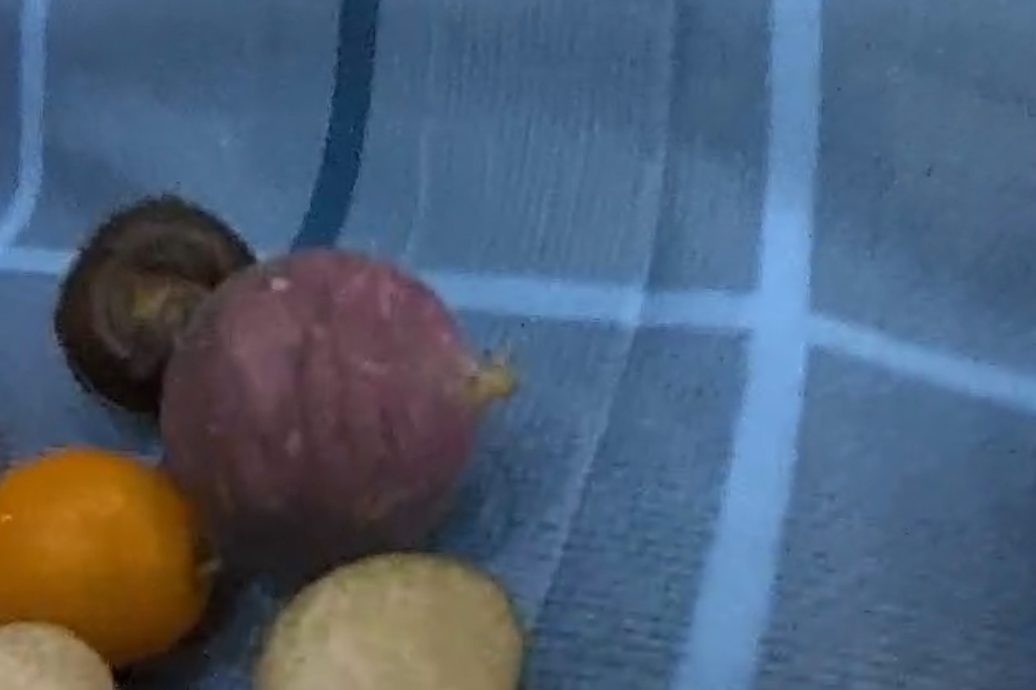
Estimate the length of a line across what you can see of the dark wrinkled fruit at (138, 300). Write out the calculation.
Real span ≈ 4.1 cm
Endpoints: (84, 384), (200, 207)
Apparent span = sqrt((200 - 84)^2 + (384 - 207)^2) = 212 px
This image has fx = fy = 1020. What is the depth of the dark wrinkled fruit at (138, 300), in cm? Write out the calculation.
Distance from the camera = focal length * real span / apparent span = 1020 * 4.1 / 212 = 19.7 cm
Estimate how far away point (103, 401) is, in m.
0.19
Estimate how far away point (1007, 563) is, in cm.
14.6
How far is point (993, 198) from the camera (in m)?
0.18
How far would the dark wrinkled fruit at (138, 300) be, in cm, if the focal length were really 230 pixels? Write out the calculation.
Distance from the camera = focal length * real span / apparent span = 230 * 4.1 / 212 = 4.4 cm
